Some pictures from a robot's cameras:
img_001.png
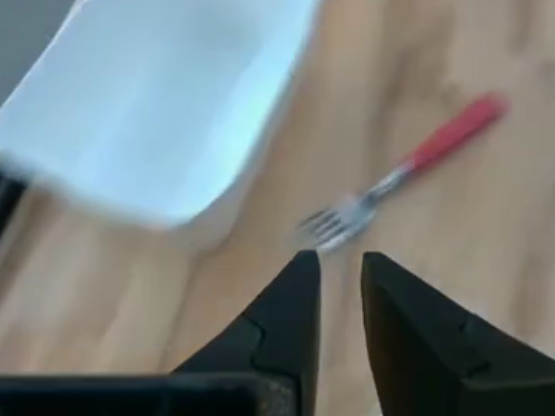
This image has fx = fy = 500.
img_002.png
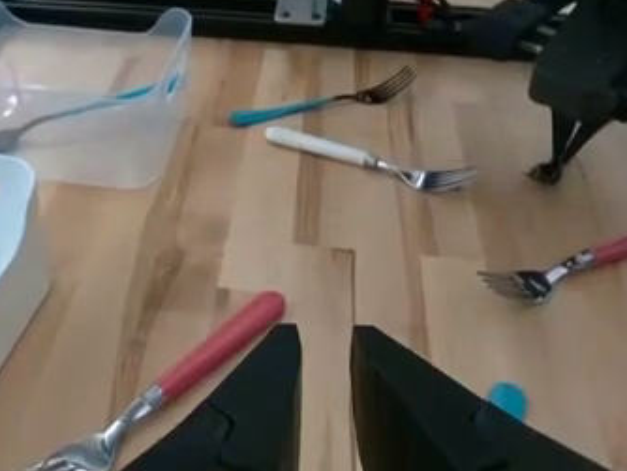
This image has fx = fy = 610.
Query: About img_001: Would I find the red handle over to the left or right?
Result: Right
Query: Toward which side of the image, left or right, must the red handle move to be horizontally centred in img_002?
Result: Right
